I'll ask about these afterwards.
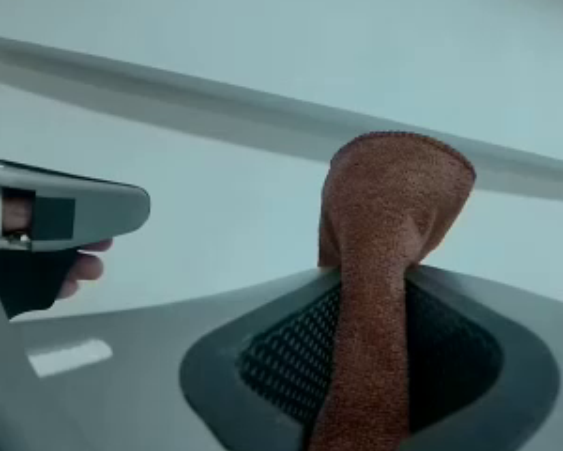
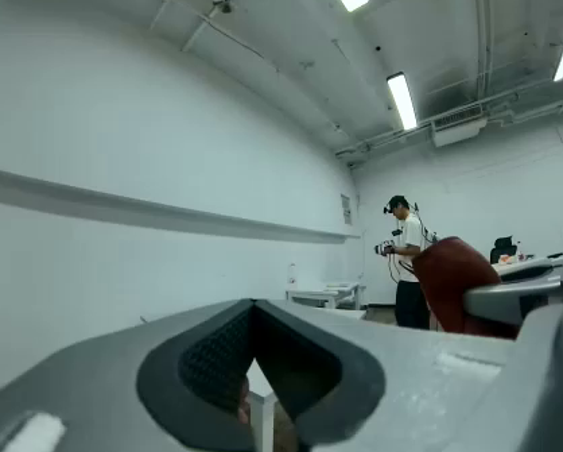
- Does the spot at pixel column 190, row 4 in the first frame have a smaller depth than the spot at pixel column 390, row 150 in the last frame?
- yes
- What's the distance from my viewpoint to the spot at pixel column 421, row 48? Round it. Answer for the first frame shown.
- 0.81 m
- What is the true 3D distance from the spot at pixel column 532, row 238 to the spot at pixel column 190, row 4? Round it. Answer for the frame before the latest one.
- 1.67 m
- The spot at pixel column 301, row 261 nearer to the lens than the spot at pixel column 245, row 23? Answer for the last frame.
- no
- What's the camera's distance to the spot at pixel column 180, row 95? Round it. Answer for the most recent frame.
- 1.35 m
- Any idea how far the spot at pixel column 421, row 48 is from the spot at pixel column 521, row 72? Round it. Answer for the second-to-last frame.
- 0.51 m
